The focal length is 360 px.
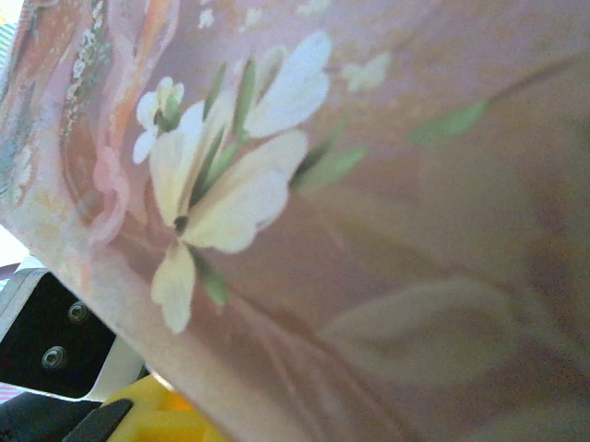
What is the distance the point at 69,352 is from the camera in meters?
0.13

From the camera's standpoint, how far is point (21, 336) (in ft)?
0.40

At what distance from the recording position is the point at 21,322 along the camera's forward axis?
0.12 meters

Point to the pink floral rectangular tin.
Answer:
(387, 166)

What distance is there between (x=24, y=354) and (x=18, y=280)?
0.085ft

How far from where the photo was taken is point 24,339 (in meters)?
0.12

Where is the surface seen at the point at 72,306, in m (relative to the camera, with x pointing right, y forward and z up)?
(-0.083, 0.136, -0.032)

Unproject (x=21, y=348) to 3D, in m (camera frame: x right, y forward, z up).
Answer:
(-0.092, 0.122, -0.043)

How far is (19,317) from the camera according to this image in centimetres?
12.3

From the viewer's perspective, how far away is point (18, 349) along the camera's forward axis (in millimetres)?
122

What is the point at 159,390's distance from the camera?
0.07 metres

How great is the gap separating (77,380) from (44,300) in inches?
1.30

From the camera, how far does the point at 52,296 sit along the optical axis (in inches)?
5.14
